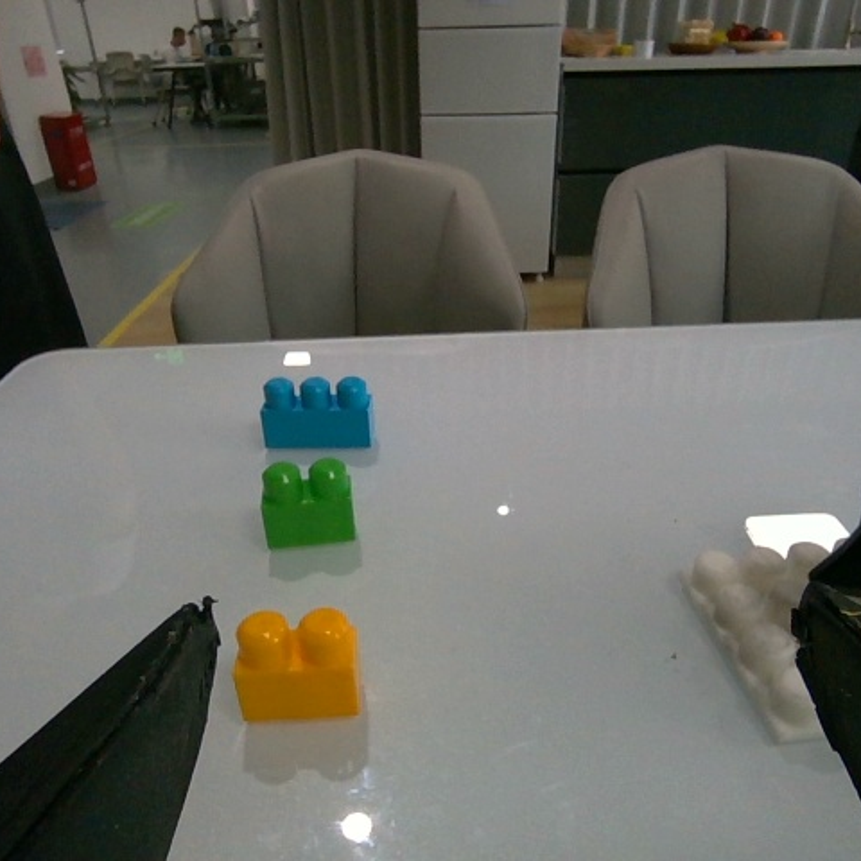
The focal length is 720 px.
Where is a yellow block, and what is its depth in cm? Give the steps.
Pixel: (296, 664)
Opposite edges: (233, 668), (357, 662)
Size in the image = √((357 - 233)² + (668 - 662)²) = 124 px
Actual size ≈ 6.4 cm
Distance = focal length × actual size / size in the image = 720 × 6.4 / 124 = 37.2 cm
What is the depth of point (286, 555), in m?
0.512
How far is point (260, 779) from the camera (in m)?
0.358
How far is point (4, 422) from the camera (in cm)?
71.8
